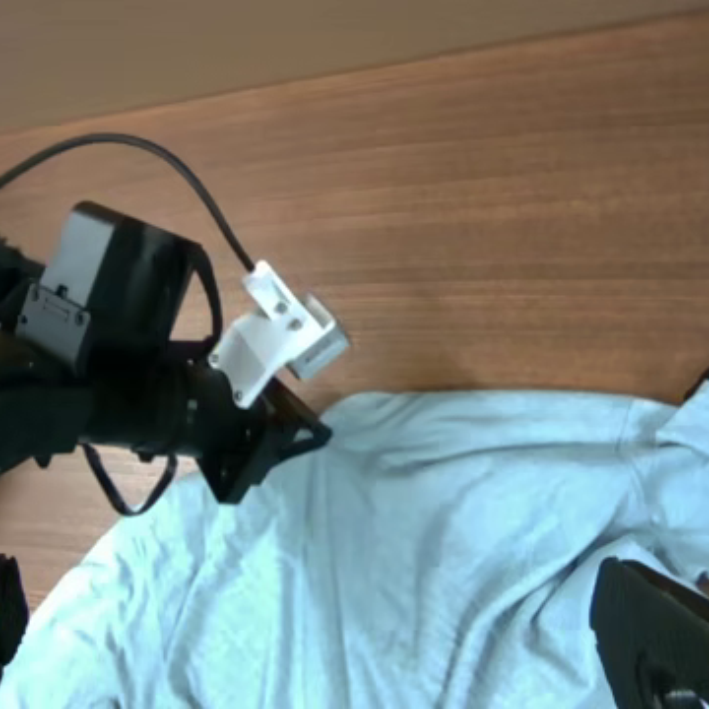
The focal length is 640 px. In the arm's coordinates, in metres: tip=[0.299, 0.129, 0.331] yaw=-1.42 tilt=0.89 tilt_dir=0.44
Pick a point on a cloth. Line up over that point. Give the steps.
Cloth: at (385, 587)
Going straight down, the gripper lands at: (493, 623)
Error right in the image ≈ -0.068 m
Error up in the image ≈ 0.021 m
Image right, in the arm's axes = (cos(yaw), sin(yaw)) = (cos(-1.42), sin(-1.42)) = (0.150, -0.989)
Image up, in the arm's axes = (-sin(yaw), cos(yaw)) = (0.989, 0.150)
Move = error right × image right + error up × image up = -0.068 × (0.150, -0.989) + 0.021 × (0.989, 0.150) = (0.011, 0.070) m
Goal = tip + move = (0.299, 0.129) + (0.011, 0.070) = (0.310, 0.199) m
Distance to move = √(0.011² + 0.070²) = 0.071 m
Lined up to begin with (within 0.02 m)? 0.071 ≥ 0.02, so no
